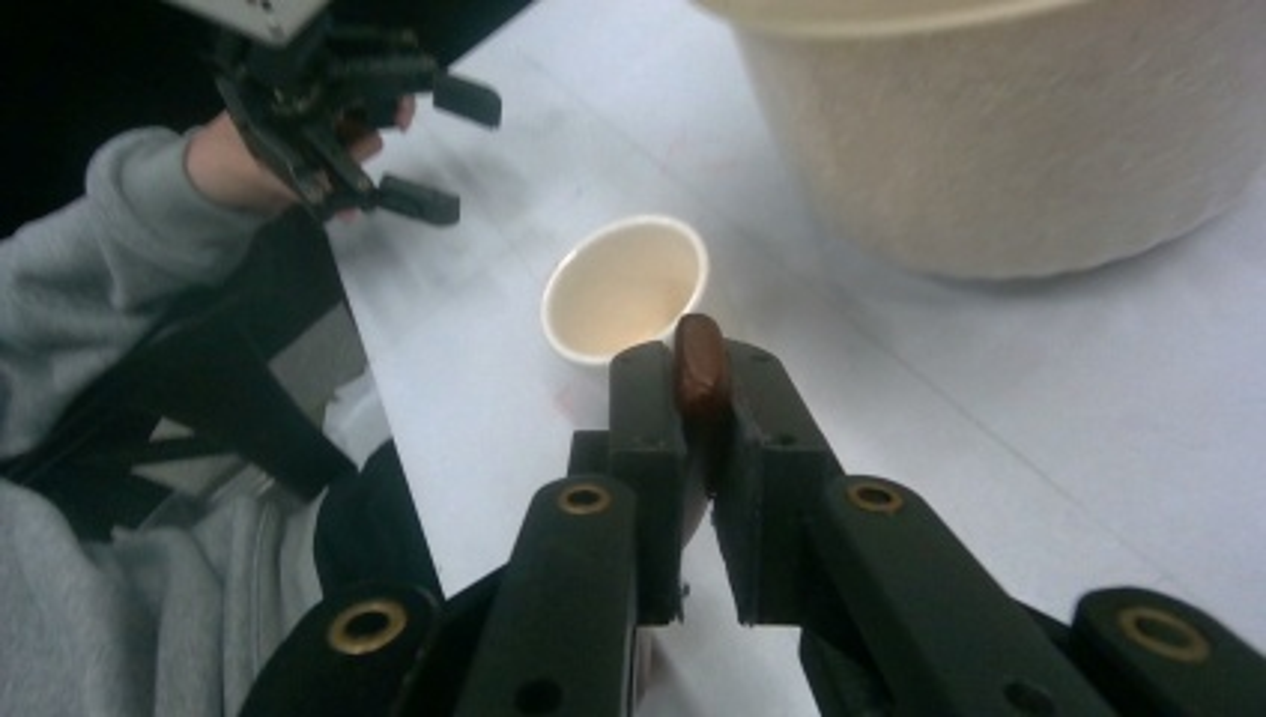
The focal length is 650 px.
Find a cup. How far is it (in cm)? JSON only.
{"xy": [625, 285], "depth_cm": 25.6}
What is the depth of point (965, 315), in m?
0.239
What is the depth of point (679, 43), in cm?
41.4
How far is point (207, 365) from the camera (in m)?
0.461
